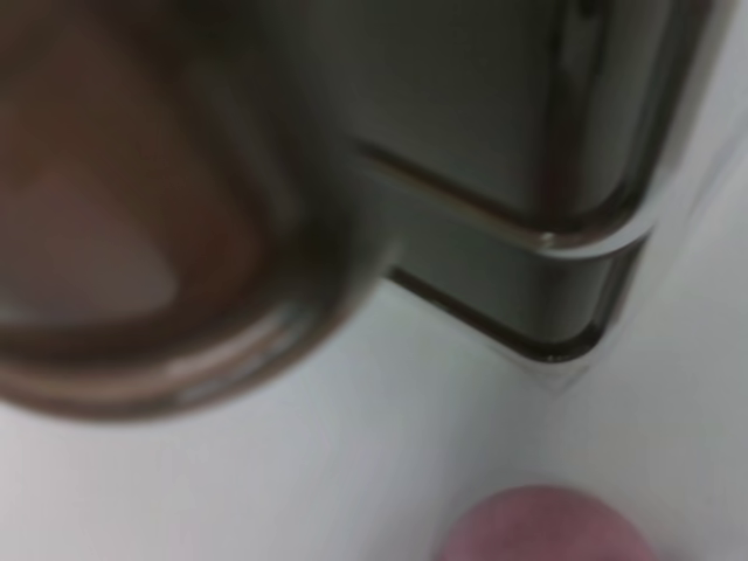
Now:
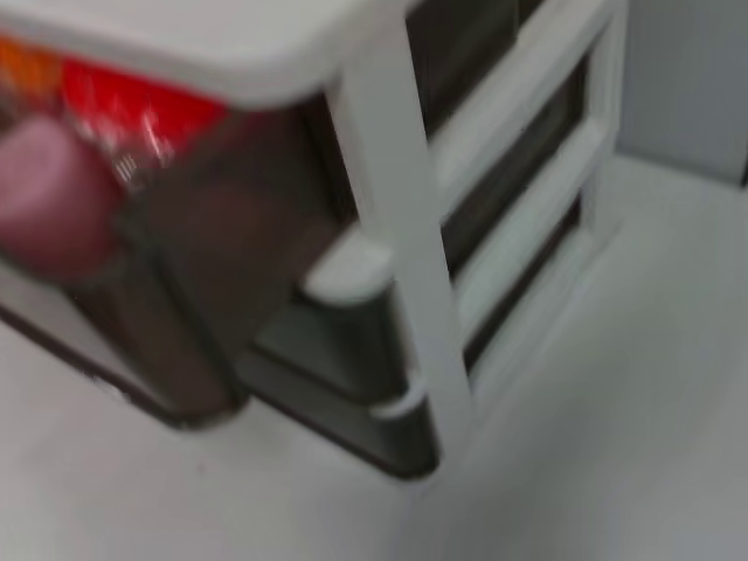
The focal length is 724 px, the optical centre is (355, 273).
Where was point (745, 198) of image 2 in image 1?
out of view
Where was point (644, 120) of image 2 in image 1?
out of view
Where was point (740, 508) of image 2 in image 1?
out of view
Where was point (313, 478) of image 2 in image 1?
[380, 341]
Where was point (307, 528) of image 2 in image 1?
[373, 421]
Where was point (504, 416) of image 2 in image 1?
[707, 245]
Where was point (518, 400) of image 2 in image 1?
[731, 217]
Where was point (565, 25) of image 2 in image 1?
out of view
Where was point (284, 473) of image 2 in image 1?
[332, 332]
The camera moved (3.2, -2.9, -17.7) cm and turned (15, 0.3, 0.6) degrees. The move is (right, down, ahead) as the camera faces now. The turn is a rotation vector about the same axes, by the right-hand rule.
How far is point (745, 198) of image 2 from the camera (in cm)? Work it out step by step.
In image 1: out of view, so can't triangulate
Depth by eye ≈ 47.9 cm
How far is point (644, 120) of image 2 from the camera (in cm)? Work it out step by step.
In image 1: out of view, so can't triangulate
Depth by eye ≈ 53.7 cm
